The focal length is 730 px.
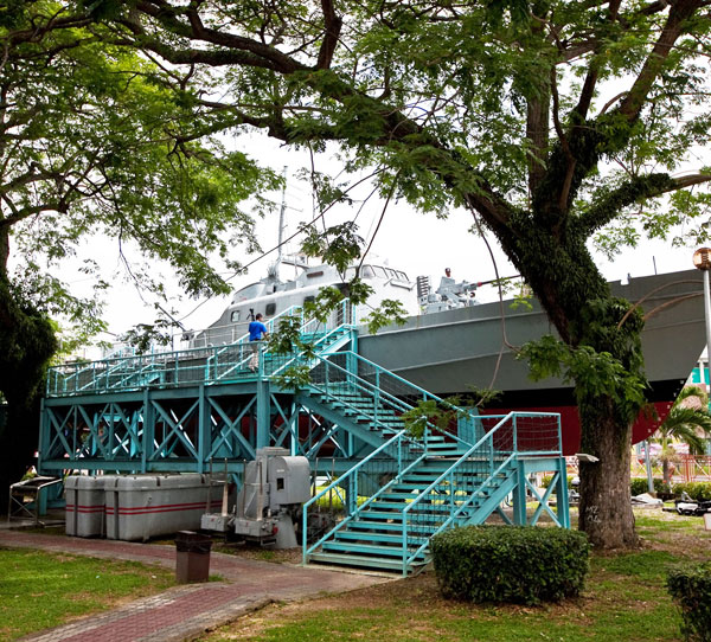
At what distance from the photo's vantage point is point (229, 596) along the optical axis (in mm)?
8445

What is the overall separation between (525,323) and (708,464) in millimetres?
16984

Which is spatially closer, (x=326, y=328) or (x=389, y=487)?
(x=389, y=487)

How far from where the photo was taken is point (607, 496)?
11.8 m

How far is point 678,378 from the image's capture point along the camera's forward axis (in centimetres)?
1580

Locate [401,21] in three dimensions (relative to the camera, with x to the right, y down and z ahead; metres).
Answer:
(0.59, -3.88, 9.45)

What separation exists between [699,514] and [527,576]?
13.1m

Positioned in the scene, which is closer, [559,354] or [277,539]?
[559,354]

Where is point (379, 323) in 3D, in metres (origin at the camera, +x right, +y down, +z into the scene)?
(0.35, 0.04, 10.41)

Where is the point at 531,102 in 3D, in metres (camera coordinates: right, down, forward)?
(3.06, -3.80, 12.66)

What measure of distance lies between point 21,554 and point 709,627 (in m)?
10.7

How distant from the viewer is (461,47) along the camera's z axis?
315 inches

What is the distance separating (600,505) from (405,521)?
4.05 meters

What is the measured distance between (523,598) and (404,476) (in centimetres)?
495

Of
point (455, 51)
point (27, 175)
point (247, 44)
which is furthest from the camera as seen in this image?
point (27, 175)

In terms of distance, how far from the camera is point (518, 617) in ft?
23.7

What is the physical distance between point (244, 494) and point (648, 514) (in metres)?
11.7

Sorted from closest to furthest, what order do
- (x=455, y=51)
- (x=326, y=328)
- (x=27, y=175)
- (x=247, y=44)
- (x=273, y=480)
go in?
(x=455, y=51), (x=247, y=44), (x=273, y=480), (x=27, y=175), (x=326, y=328)

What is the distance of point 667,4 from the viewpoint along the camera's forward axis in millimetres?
10977

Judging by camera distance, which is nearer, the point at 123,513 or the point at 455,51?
the point at 455,51

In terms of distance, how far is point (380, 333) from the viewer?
18.3 meters

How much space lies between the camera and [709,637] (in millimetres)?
5574

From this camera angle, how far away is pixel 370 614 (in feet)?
24.7
